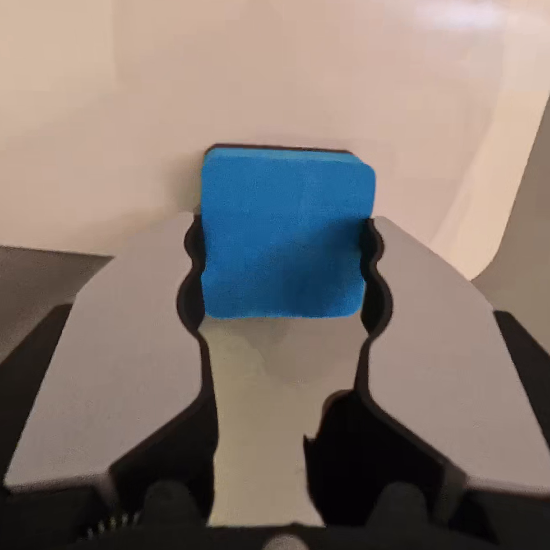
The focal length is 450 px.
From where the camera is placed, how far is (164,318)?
3.54 inches

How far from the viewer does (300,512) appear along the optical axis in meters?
0.209

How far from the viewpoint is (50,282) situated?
5.98 inches

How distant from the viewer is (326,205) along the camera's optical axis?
130 mm

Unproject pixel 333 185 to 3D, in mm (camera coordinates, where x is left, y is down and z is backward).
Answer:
(-17, -26, -128)

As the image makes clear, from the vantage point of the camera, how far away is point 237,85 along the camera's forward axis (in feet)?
0.439

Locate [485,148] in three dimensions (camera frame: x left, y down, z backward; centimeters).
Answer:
(-7.3, -4.4, -15.1)

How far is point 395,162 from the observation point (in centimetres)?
14.9

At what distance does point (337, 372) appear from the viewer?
181 mm

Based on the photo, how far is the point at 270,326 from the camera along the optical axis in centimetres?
16.9

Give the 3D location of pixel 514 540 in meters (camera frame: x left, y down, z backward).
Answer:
(-0.030, 0.033, -0.057)

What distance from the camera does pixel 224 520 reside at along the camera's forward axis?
20.5 centimetres
